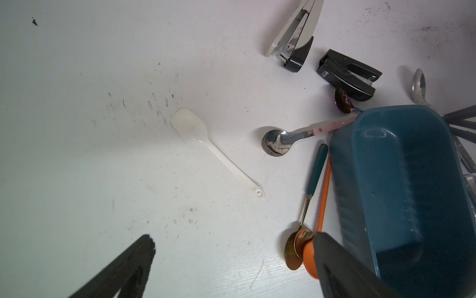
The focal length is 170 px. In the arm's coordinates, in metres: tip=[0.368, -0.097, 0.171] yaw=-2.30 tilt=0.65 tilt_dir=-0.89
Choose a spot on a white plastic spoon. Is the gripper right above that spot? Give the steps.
White plastic spoon: at (190, 128)
Spot straight below the gripper: (222, 202)
Gap right in the picture ≈ -0.052 m
Gap up in the picture ≈ 0.105 m
Picture right, in the arm's axes = (cos(yaw), sin(yaw)) = (cos(-2.30), sin(-2.30)) = (-0.666, -0.746)
Picture up, in the arm's axes = (-sin(yaw), cos(yaw)) = (0.746, -0.666)
Move = gap right * picture right + gap up * picture up = -0.052 * (-0.666, -0.746) + 0.105 * (0.746, -0.666) = (0.113, -0.031) m
New position = tip + move = (0.368, -0.097) + (0.113, -0.031) = (0.481, -0.128) m
Length of the move = sqrt(0.113^2 + (-0.031)^2) = 0.117 m
Lined up (within 0.02 m)? 0.117 >= 0.02, so no
